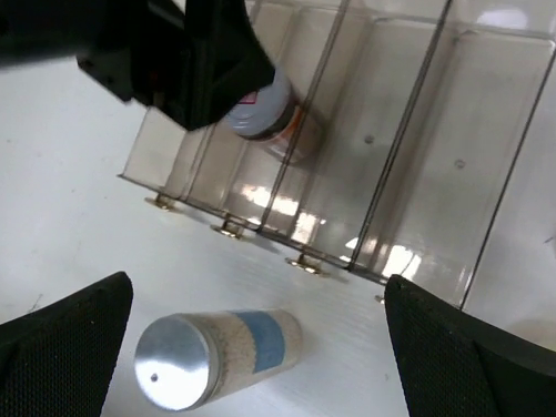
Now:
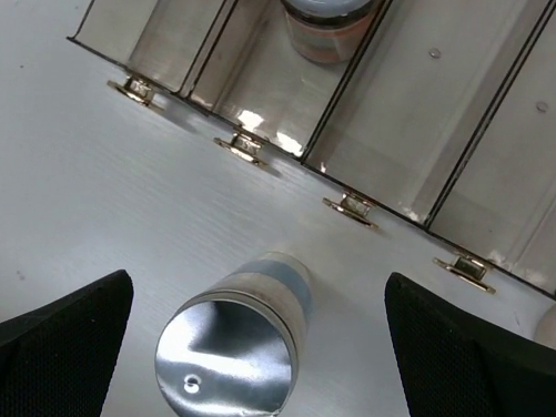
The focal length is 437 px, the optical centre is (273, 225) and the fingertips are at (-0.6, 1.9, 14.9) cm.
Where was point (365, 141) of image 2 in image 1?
[319, 212]
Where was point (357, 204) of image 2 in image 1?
[312, 259]
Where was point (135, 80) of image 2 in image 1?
[160, 194]
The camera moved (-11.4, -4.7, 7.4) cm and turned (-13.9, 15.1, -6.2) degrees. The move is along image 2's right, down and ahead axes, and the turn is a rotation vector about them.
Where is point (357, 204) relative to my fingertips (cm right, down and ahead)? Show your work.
In image 1: (312, 259)
Lens distortion: small
Corrected for the turn = (312, 259) rotated by (13.9, -15.1, 6.2) degrees = (197, 149)
Shift in x = 197 - 357 = -160 px
Pixels from centre = 197 - 273 = -76 px
Depth = (focal length * move right - pixels from centre * move ahead) / shift = (437 * (-11.4) - (-76) * 7.4) / (-160) = (-4981.8 - (-562.4)) / (-160) = -4419.4 / (-160) = 27.6 cm
Right of the camera = (x - centre x) * depth / focal length = (357 - 273) * 27.6 / 437 = 5.3 cm
Down from the camera = (y - centre y) * depth / focal length = (204 - 225) * 27.6 / 437 = -1.3 cm
From the fingertips = (right, down, depth) - fingertips = (5.3, -1.3, 27.6) - (-0.6, 1.9, 14.9) = (5.9, -3.2, 12.7) cm
Would the fingertips close on that exact spot? no
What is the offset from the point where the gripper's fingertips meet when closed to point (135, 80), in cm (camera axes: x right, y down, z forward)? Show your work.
In image 1: (160, 194)
Lens distortion: small
Corrected for the turn = (160, 194) rotated by (13.9, -15.1, 6.2) degrees = (25, 51)
Shift in x = 25 - 135 = -110 px
Pixels from centre = 25 - 273 = -248 px
Depth = (focal length * move right - pixels from centre * move ahead) / shift = (437 * (-11.4) - (-248) * 7.4) / (-110) = (-4981.8 - (-1835.2)) / (-110) = -3146.6 / (-110) = 28.6 cm
Right of the camera = (x - centre x) * depth / focal length = (135 - 273) * 28.6 / 437 = -9.0 cm
Down from the camera = (y - centre y) * depth / focal length = (80 - 225) * 28.6 / 437 = -9.5 cm
From the fingertips = (right, down, depth) - fingertips = (-9.0, -9.5, 28.6) - (-0.6, 1.9, 14.9) = (-8.4, -11.4, 13.7) cm
Would the fingertips close on that exact spot? no
